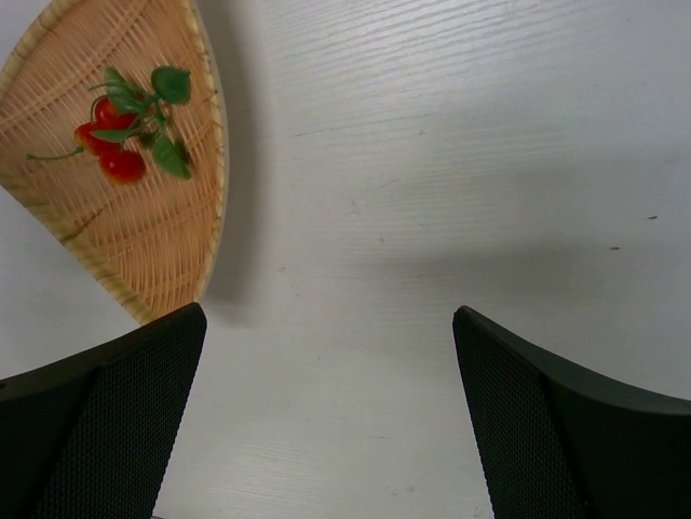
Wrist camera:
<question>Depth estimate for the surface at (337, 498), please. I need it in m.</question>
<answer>0.369</answer>
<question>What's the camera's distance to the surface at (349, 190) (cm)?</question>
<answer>26.1</answer>
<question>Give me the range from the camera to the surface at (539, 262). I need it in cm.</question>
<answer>23.7</answer>
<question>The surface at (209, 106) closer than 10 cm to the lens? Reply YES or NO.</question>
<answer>NO</answer>
